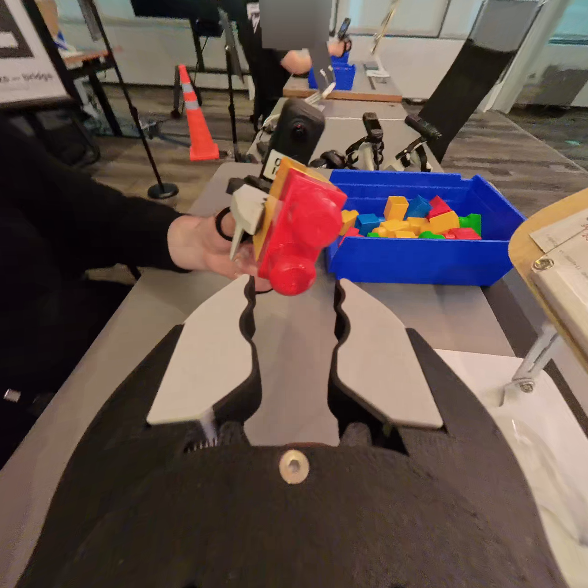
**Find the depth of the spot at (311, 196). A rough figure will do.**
Maybe 12 cm.

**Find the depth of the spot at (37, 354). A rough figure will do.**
Maybe 27 cm.

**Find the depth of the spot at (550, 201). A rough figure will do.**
Maybe 213 cm.

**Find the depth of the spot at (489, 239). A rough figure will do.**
Maybe 43 cm.

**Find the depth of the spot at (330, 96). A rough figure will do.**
Maybe 155 cm.

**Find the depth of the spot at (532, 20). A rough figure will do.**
Maybe 116 cm.

